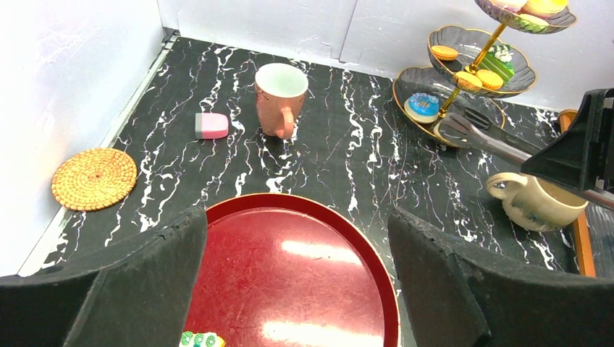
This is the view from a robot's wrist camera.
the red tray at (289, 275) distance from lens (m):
0.41
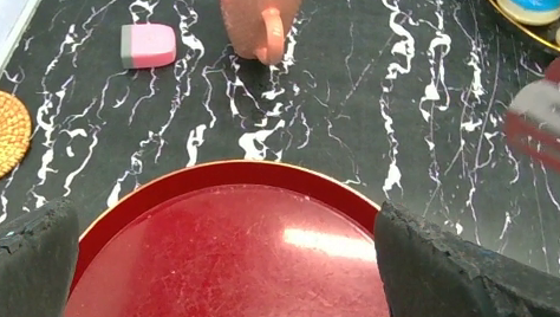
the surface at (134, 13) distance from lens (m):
0.53
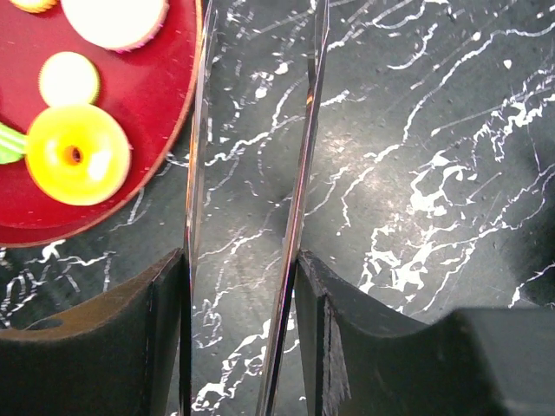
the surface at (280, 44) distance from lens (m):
0.26
